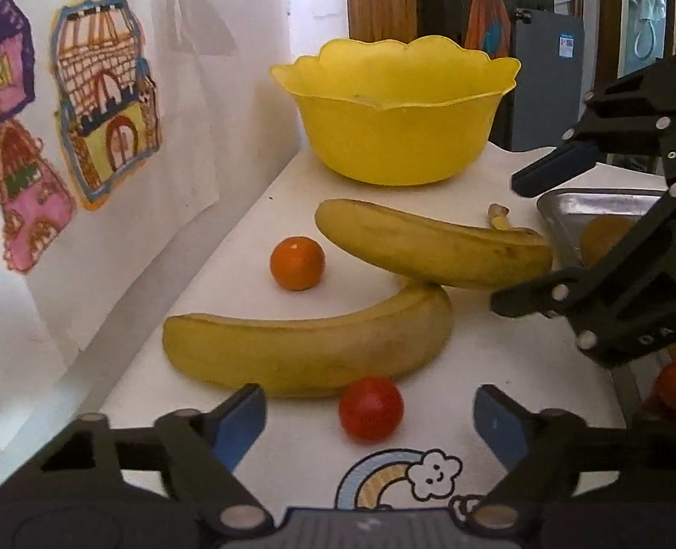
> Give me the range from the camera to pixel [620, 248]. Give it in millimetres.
about 130 mm
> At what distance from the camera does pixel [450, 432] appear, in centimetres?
about 16.0 cm
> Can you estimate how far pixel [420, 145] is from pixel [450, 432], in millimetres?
about 218 mm
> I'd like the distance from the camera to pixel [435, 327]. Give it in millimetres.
about 187 mm
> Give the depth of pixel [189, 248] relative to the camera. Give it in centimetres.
about 26.8 cm
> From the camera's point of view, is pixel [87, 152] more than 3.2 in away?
yes
